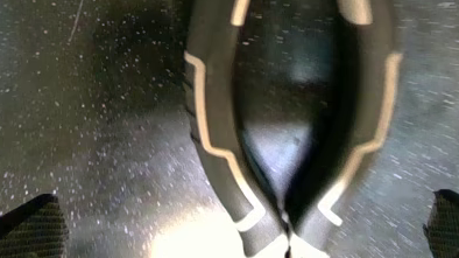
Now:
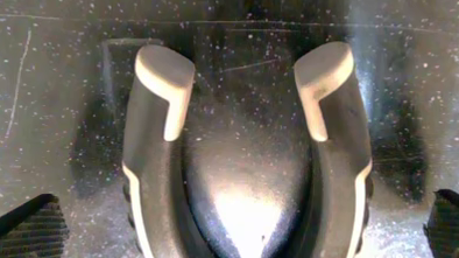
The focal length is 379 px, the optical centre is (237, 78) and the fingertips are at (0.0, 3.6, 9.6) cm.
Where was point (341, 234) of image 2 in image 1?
[375, 115]
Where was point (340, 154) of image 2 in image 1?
[378, 36]
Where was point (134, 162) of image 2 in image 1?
[201, 49]
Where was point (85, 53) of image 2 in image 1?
out of view
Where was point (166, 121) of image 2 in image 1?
[233, 6]
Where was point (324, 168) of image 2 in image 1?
[362, 52]
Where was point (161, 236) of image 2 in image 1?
[220, 124]
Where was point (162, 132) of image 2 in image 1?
[229, 17]
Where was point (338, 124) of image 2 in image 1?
[377, 9]
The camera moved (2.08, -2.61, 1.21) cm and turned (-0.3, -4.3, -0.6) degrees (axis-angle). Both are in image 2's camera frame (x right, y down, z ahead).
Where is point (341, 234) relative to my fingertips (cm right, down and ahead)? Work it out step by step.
In image 1: (375, 115)
Lens distortion: small
Corrected for the turn = (375, 115) rotated by (0.3, 4.3, 0.6) degrees = (408, 116)
Parallax in y = 116 - 234 = -118 px
Pixels from centre = 116 - 78 = 38 px
Depth = (focal length * move down - pixels from centre * move ahead) / parallax = (379 * (-2.61) - 38 * 1.21) / (-118) = (-989.19 - 45.98) / (-118) = -1035.17 / (-118) = 8.8 cm
Right of the camera = (x - centre x) * depth / focal length = (341 - 237) * 8.8 / 379 = 2.4 cm
Down from the camera = (y - centre y) * depth / focal length = (234 - 78) * 8.8 / 379 = 3.6 cm
Offset = (right, down, depth) - fingertips = (2.4, 3.6, 8.8) - (0.0, 3.6, 9.6) = (2.4, 0.0, -0.8) cm
Would the fingertips close on that exact spot? maybe
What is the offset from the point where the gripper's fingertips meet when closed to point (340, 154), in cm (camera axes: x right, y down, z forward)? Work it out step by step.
In image 1: (378, 36)
Lens distortion: small
Corrected for the turn = (378, 36) rotated by (0.3, 4.3, 0.6) degrees = (412, 34)
Parallax in y = 34 - 154 = -120 px
Pixels from centre = 34 - 78 = -44 px
Depth = (focal length * move down - pixels from centre * move ahead) / parallax = (379 * (-2.61) - (-44) * 1.21) / (-120) = (-989.19 - (-53.24)) / (-120) = -935.95 / (-120) = 7.8 cm
Right of the camera = (x - centre x) * depth / focal length = (340 - 237) * 7.8 / 379 = 2.1 cm
Down from the camera = (y - centre y) * depth / focal length = (154 - 78) * 7.8 / 379 = 1.6 cm
Offset = (right, down, depth) - fingertips = (2.1, 1.6, 7.8) - (0.0, 3.6, 9.6) = (2.1, -2.0, -1.8) cm
Would the fingertips close on that exact spot? no
